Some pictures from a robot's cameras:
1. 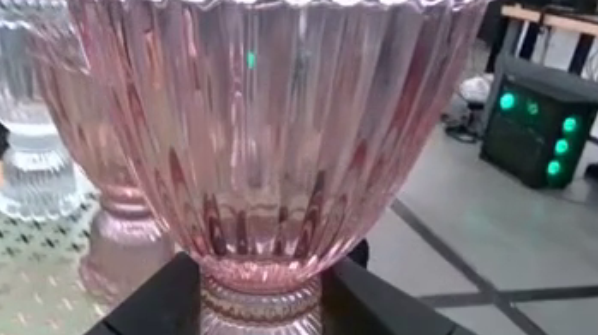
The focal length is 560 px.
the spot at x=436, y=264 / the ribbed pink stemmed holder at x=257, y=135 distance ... 87.7 inches
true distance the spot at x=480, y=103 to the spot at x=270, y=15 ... 156.2 inches
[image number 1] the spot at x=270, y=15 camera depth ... 2.8 inches
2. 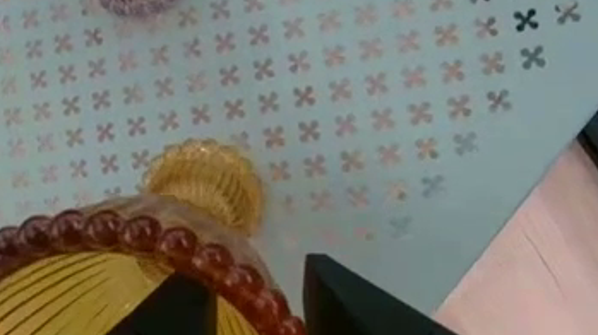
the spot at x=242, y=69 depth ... 7.2 inches
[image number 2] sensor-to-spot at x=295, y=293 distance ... 6.9 inches
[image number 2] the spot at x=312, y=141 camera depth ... 7.1 inches
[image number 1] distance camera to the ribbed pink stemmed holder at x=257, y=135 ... 3.0 inches
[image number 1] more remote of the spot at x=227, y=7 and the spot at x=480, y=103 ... The spot at x=480, y=103
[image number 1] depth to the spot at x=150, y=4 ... 2.8 inches
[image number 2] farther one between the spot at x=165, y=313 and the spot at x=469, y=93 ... The spot at x=469, y=93
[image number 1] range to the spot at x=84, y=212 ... 9.3 inches
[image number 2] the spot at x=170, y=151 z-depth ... 6.8 inches
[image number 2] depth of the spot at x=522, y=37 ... 7.0 inches
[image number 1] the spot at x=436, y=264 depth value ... 87.0 inches
